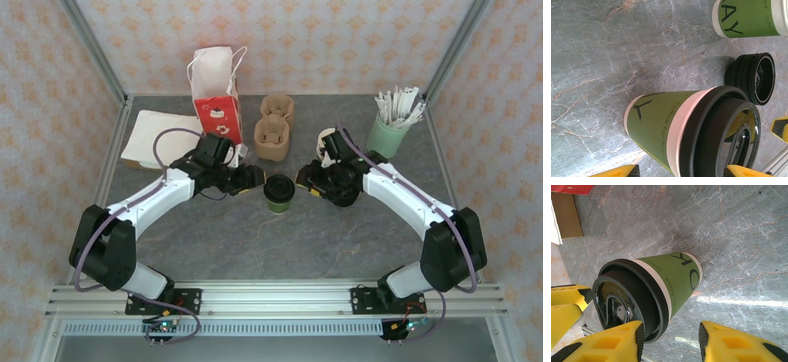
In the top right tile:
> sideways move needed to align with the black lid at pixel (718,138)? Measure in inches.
right by 0.9
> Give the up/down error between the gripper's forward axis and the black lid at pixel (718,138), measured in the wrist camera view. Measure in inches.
up by 0.3
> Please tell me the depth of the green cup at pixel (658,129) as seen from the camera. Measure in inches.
5.4
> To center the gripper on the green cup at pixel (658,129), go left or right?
left
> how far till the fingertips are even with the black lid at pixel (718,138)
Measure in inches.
0.8
